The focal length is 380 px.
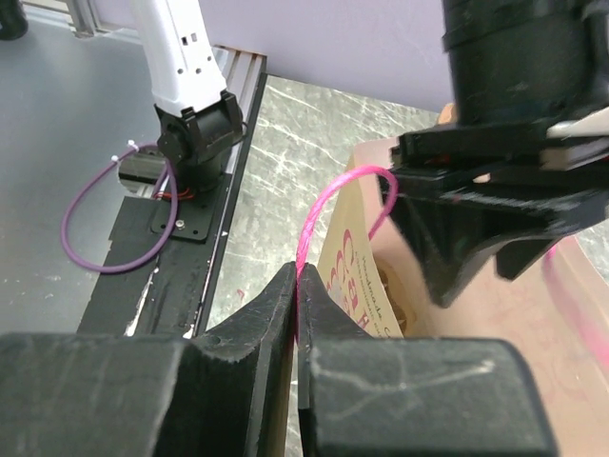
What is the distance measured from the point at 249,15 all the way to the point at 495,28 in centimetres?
59.3

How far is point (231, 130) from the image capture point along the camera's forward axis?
42.3cm

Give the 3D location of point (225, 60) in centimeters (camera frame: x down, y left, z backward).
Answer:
(-29.5, 15.2, -66.0)

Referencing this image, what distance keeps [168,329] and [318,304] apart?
365mm

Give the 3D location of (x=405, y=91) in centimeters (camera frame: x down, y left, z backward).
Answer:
(-25.8, -18.0, -71.5)

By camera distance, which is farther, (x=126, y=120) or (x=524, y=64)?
(x=126, y=120)

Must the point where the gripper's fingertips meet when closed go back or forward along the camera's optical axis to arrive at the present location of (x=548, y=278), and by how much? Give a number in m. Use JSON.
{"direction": "forward", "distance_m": 0.116}

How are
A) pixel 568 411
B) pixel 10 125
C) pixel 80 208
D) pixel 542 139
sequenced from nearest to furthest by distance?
1. pixel 542 139
2. pixel 568 411
3. pixel 80 208
4. pixel 10 125

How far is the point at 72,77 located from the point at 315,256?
46.7cm

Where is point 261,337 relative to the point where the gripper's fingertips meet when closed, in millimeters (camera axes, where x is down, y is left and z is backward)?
(4, 5, 73)

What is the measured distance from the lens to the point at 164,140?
0.42 metres

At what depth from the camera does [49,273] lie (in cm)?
41.7

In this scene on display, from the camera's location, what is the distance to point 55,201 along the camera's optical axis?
462mm

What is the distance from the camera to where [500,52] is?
0.443 feet

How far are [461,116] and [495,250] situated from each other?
59 mm

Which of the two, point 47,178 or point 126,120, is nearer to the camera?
point 47,178

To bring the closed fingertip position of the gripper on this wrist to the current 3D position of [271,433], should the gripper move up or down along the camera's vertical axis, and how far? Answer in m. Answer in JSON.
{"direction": "down", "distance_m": 0.021}

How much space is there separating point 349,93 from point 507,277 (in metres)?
0.54

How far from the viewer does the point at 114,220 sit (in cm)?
46.4

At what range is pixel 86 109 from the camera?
543mm

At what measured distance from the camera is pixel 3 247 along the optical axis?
42.3 cm

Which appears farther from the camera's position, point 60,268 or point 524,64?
point 60,268

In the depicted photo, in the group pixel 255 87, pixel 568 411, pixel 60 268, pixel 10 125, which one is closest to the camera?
pixel 568 411

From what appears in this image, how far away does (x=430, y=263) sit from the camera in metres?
0.20

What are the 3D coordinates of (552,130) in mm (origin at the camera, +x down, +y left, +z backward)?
(-30, -75, -116)

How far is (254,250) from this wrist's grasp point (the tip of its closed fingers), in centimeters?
34.3

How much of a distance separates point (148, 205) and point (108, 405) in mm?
492
